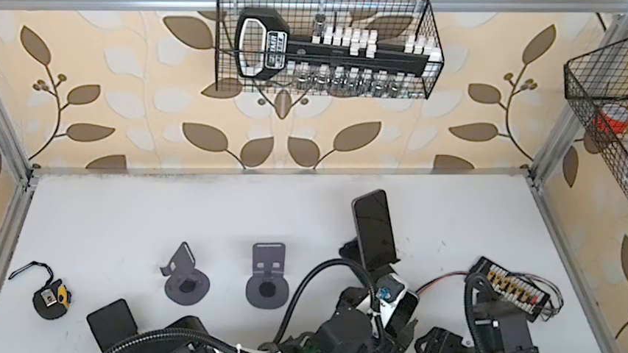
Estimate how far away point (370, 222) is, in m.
0.97
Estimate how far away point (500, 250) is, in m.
1.10
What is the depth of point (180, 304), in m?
1.02
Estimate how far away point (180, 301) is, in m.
1.02
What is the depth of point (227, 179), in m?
1.23
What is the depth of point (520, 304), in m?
1.00
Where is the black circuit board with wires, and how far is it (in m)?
(534, 291), 1.012 m
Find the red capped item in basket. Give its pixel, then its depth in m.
(619, 119), 0.894 m
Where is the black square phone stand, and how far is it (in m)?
(113, 323), 0.881 m
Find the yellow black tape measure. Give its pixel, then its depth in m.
(57, 297), 0.988 m
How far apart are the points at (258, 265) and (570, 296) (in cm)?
59.6
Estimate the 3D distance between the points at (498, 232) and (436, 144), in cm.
23.3
